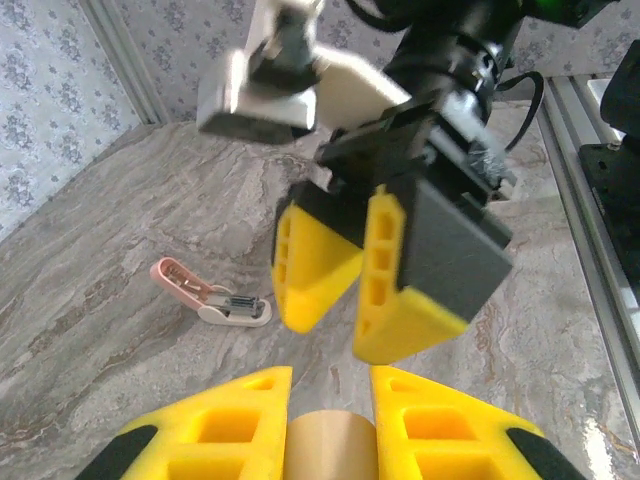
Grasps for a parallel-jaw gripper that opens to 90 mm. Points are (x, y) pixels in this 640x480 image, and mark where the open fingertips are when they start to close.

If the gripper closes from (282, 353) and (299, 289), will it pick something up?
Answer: No

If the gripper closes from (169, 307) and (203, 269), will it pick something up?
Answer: Yes

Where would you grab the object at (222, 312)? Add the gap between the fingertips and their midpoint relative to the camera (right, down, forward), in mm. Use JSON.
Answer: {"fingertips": [[210, 325], [230, 283]], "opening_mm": 49, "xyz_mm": [-97, 59, 367]}

